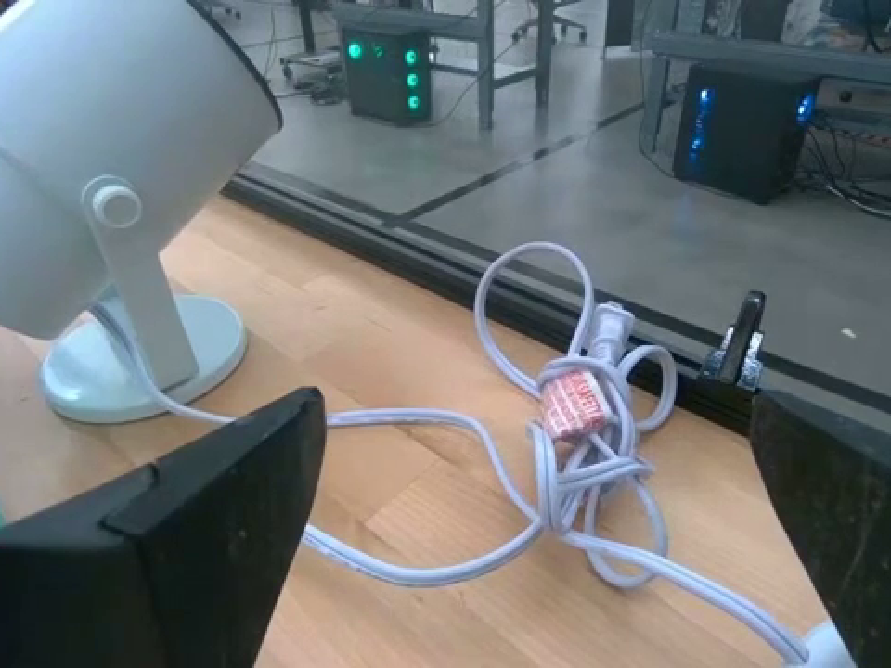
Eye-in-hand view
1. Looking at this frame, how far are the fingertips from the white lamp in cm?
23.4
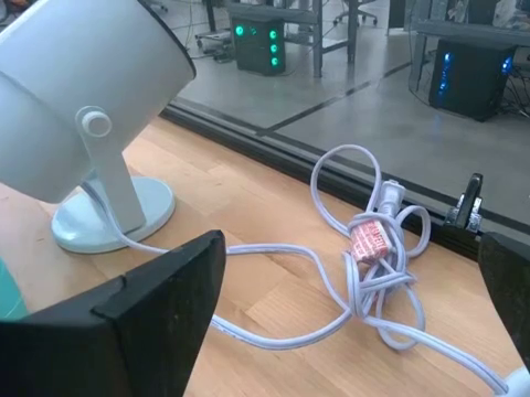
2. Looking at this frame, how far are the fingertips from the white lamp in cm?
23.5
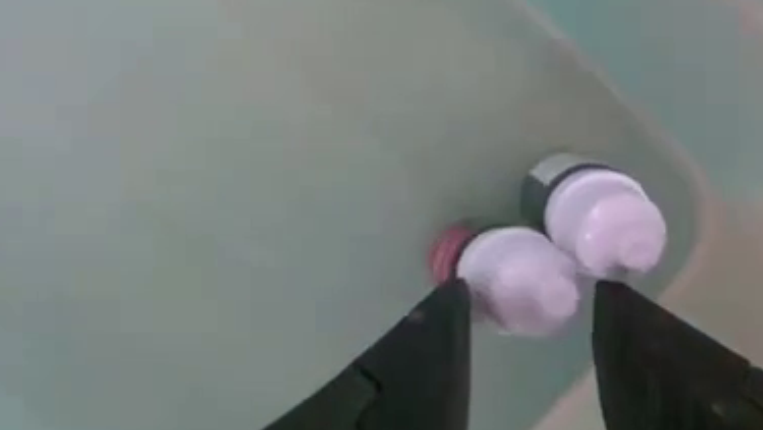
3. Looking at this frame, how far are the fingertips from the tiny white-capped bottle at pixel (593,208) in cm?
2.1
